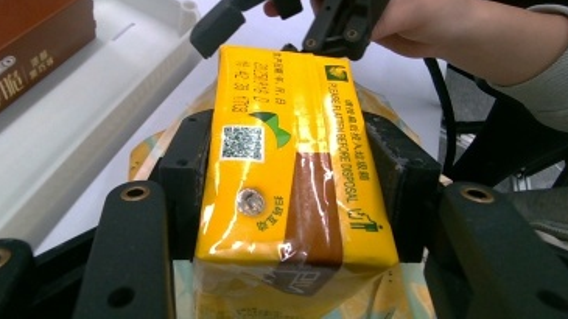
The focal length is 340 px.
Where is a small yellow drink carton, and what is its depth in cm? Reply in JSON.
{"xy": [296, 248], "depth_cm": 7.0}
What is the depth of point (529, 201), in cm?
41.6
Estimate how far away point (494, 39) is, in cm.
26.0
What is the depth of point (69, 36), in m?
0.288
